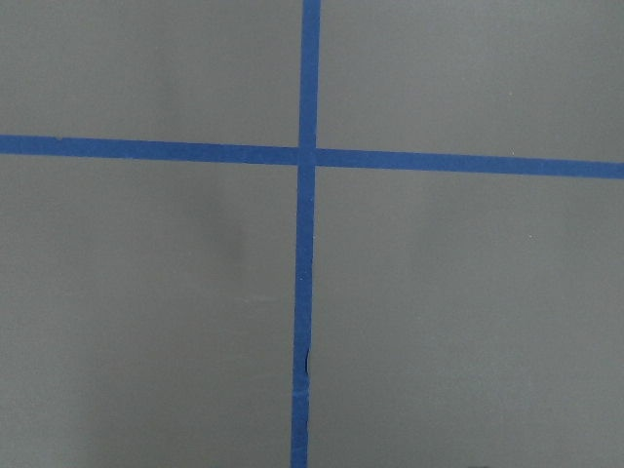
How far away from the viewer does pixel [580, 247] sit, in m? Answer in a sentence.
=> In camera coordinates, pixel [580, 247] has a depth of 0.279 m.
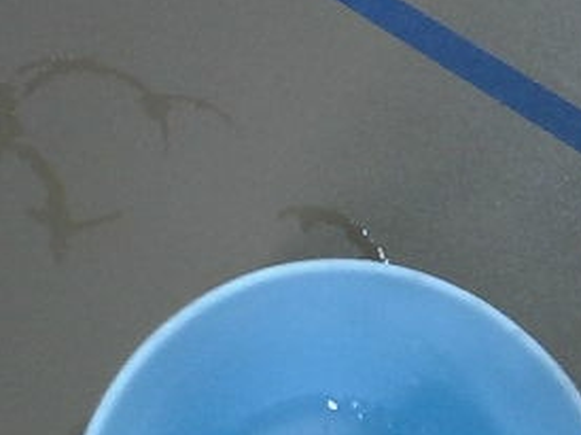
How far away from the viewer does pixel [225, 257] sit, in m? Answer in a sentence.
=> In camera coordinates, pixel [225, 257] has a depth of 0.234 m.
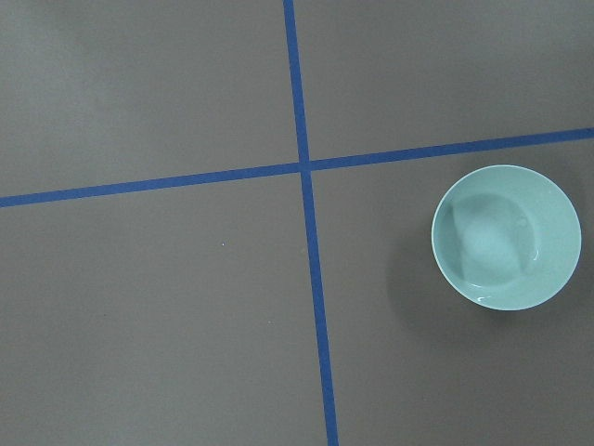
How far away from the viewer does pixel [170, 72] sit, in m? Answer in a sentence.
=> In camera coordinates, pixel [170, 72] has a depth of 0.430 m.
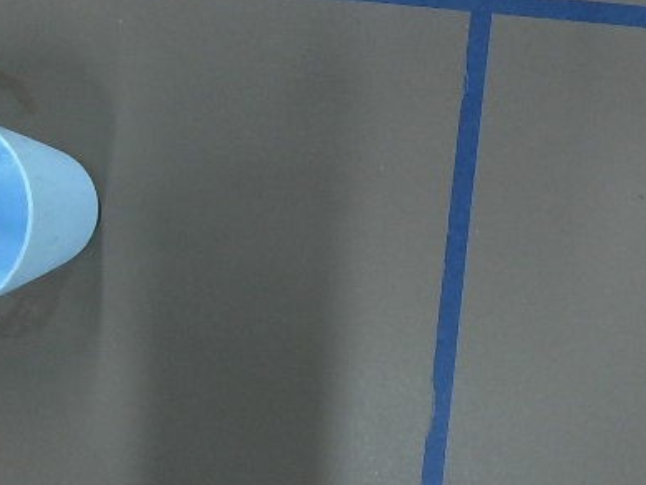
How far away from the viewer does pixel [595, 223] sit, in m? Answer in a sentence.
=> In camera coordinates, pixel [595, 223] has a depth of 0.347 m.
